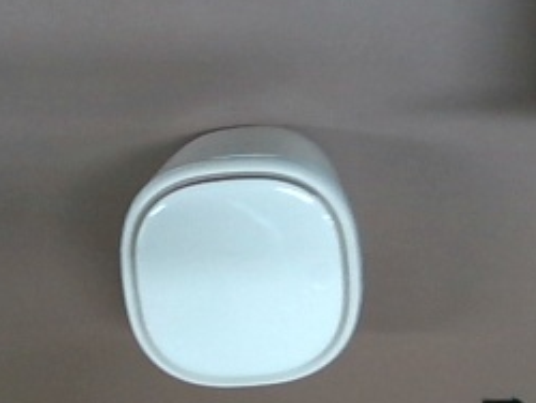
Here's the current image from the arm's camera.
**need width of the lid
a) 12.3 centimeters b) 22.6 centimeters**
a

